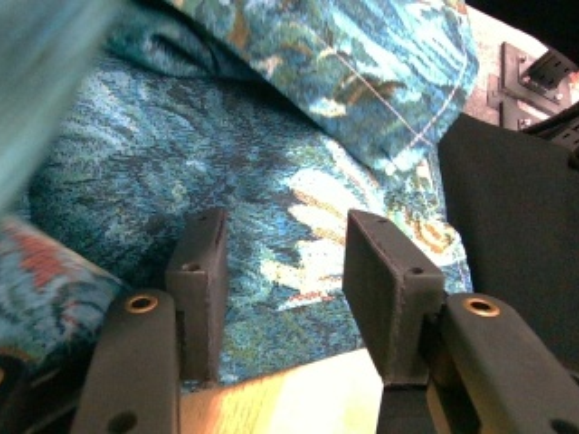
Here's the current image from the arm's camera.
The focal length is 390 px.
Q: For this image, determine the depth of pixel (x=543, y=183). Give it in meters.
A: Its depth is about 0.290 m.
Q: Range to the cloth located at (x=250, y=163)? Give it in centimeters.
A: I'd estimate 11.3 cm.
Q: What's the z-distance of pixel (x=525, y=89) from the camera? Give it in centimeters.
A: That's 143.2 cm.
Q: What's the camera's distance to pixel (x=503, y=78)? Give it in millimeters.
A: It's 1425 mm away.
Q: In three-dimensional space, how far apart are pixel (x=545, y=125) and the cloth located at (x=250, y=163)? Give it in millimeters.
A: ~1323 mm
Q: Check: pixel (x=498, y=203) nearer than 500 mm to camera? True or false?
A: true
